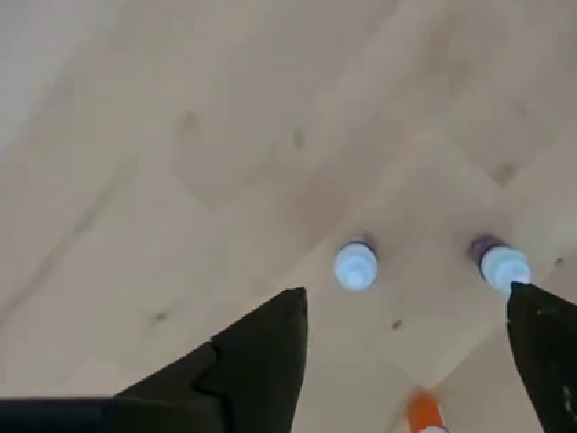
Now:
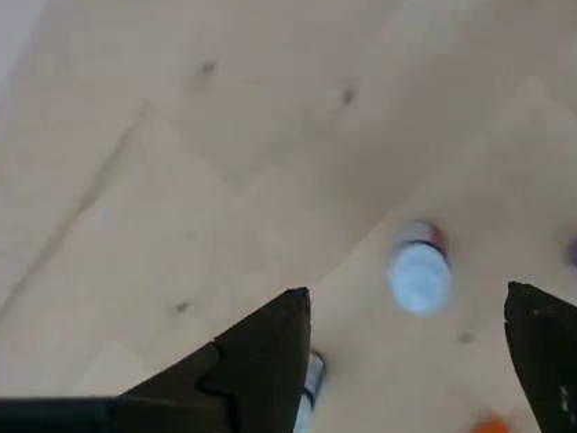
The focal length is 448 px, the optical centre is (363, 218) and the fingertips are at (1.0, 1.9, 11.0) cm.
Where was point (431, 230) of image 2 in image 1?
[365, 239]
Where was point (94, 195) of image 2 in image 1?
[88, 224]
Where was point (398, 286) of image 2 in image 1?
[341, 284]
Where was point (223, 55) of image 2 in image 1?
[204, 110]
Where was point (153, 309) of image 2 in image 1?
[135, 320]
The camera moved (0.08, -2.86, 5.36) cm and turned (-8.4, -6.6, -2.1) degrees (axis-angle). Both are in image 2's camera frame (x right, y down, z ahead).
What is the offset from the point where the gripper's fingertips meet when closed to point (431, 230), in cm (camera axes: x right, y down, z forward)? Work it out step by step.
Match in image 1: (365, 239)
Lens distortion: small
With the camera's turn undone = (365, 239) rotated by (8.4, 6.6, 2.1) degrees = (417, 174)
Disparity in y = 174 − 230 = -56 px
Pixels from centre = 174 − 218 = -44 px
Depth = (focal length × move down − pixels from centre × move ahead) ÷ disparity = (448 × (-2.86) − (-44) × 5.36) ÷ (-56) = (-1281.28 − (-235.84)) ÷ (-56) = -1045.44 ÷ (-56) = 18.7 cm
Right of the camera = (x − centre x) × depth ÷ focal length = (431 − 363) × 18.7 ÷ 448 = 2.8 cm
Down from the camera = (y − centre y) × depth ÷ focal length = (230 − 218) × 18.7 ÷ 448 = 0.5 cm
Offset = (right, down, depth) − fingertips = (2.8, 0.5, 18.7) − (1.0, 1.9, 11.0) = (1.8, -1.4, 7.7) cm
Would closing now pinch that exact spot? no
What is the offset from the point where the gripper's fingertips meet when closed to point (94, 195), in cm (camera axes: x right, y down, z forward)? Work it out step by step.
Match in image 1: (88, 224)
Lens distortion: small
With the camera's turn undone = (88, 224) rotated by (8.4, 6.6, 2.1) degrees = (153, 151)
Disparity in x = 153 − 94 = 59 px
Pixels from centre = 153 − 363 = -210 px
Depth = (focal length × move right − pixels from centre × move ahead) ÷ disparity = (448 × 0.08 − (-210) × 5.36) ÷ 59 = (35.84 − (-1125.6)) ÷ 59 = 1161.44 ÷ 59 = 19.7 cm
Right of the camera = (x − centre x) × depth ÷ focal length = (94 − 363) × 19.7 ÷ 448 = -11.8 cm
Down from the camera = (y − centre y) × depth ÷ focal length = (195 − 218) × 19.7 ÷ 448 = -1.0 cm
Offset = (right, down, depth) − fingertips = (-11.8, -1.0, 19.7) − (1.0, 1.9, 11.0) = (-12.8, -2.9, 8.7) cm
Would closing now pinch that exact spot? no
